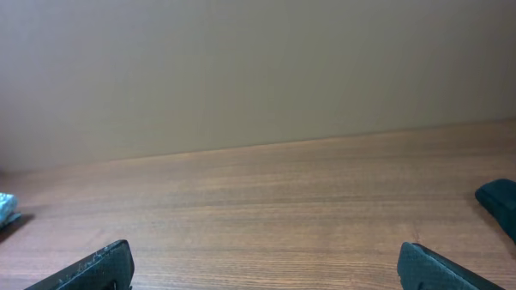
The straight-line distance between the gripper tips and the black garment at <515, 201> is 34.7 cm.
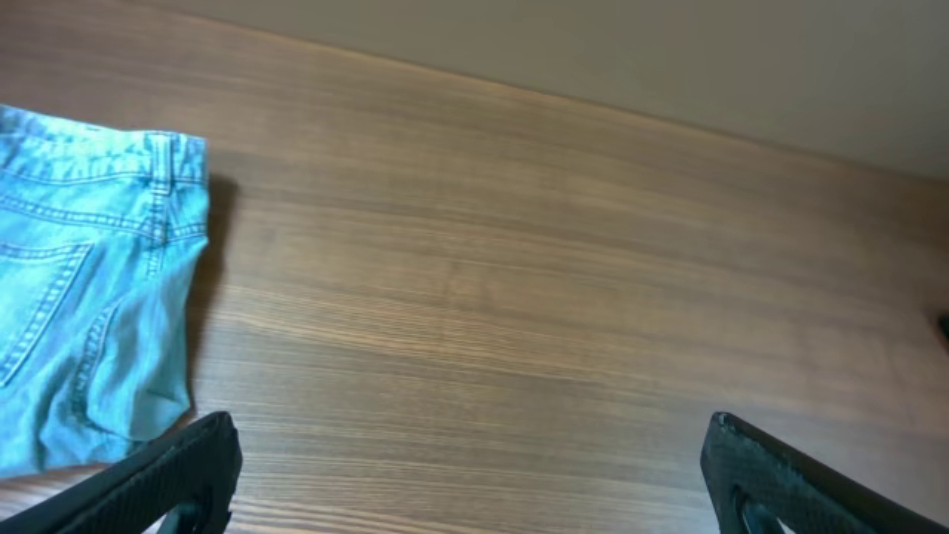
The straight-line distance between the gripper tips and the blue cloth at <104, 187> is 40.7 cm.
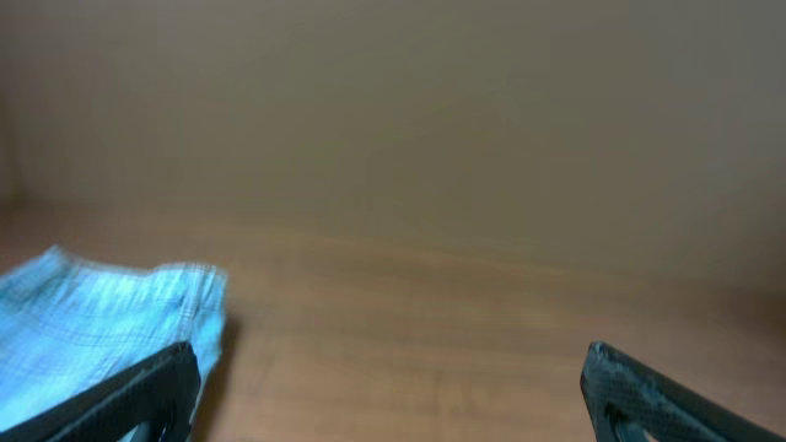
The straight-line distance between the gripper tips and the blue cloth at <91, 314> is 38.6 cm.
